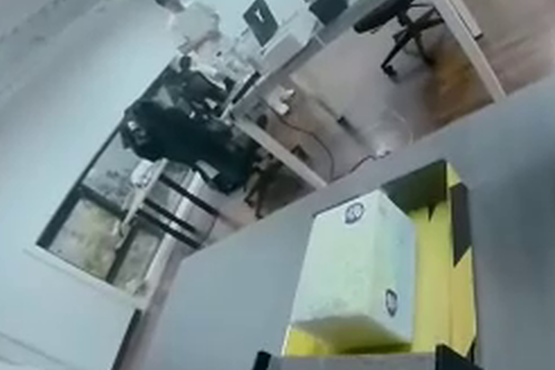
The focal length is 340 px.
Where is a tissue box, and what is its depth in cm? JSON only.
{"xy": [359, 265], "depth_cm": 28.0}
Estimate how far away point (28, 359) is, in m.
2.35
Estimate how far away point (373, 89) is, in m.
2.31
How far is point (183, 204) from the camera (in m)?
3.99
